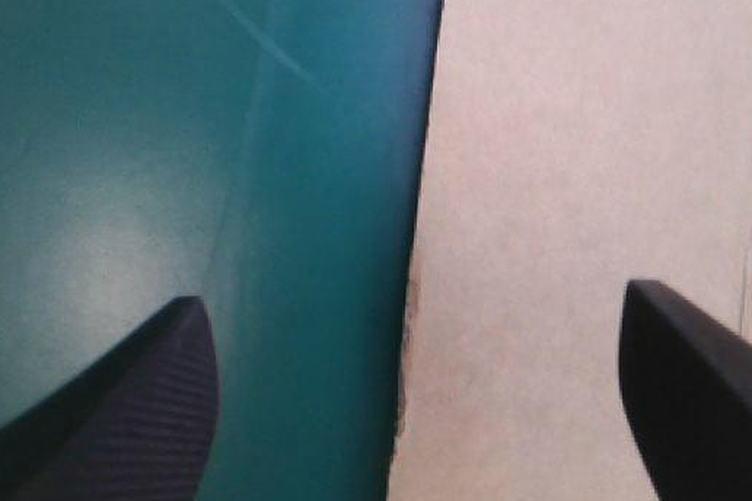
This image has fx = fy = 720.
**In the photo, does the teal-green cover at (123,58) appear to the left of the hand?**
Yes.

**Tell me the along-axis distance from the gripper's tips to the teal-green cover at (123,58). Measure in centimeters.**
11.3

